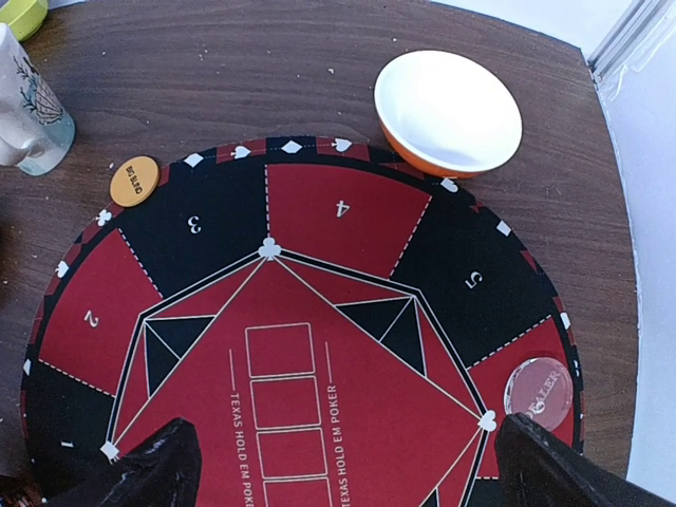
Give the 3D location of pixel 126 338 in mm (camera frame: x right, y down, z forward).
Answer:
(-163, 67, 231)

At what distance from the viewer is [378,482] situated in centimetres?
21.5

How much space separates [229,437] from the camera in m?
0.218

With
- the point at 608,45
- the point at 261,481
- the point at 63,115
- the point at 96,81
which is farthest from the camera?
the point at 608,45

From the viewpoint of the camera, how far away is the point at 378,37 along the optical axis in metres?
0.334

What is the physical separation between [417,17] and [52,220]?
0.440m

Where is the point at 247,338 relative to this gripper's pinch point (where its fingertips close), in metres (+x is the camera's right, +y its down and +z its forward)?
(-0.068, 0.007, 0.147)

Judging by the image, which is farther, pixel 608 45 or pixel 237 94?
pixel 608 45

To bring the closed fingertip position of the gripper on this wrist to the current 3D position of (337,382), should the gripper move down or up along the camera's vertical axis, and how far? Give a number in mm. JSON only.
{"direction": "down", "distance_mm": 36}

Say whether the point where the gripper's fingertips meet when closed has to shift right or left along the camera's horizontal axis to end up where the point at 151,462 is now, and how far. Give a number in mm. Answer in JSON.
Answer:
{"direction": "left", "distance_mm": 48}

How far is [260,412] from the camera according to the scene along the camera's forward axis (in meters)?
0.225

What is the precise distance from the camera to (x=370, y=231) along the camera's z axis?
0.875 ft

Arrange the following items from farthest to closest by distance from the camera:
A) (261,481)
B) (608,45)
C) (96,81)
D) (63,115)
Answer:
(608,45)
(96,81)
(63,115)
(261,481)

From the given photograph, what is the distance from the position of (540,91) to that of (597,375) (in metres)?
0.299

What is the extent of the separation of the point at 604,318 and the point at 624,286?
4.5 cm

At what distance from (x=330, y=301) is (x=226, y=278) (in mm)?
77

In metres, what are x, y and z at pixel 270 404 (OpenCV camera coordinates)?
(-0.049, 0.105, 0.227)

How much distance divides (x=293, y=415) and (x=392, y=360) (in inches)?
3.09

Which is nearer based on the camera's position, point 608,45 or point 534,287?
point 534,287

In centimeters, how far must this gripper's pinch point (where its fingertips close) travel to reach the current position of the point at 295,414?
15.0

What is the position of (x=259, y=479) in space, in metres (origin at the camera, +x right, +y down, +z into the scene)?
(-0.058, 0.159, 0.210)

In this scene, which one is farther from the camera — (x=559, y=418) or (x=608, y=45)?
(x=608, y=45)

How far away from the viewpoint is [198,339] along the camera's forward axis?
0.236m

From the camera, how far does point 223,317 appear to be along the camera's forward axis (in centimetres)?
24.2

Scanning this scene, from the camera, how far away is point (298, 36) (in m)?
0.328

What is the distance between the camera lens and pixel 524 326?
252 mm

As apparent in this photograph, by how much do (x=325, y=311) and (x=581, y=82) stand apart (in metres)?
0.410
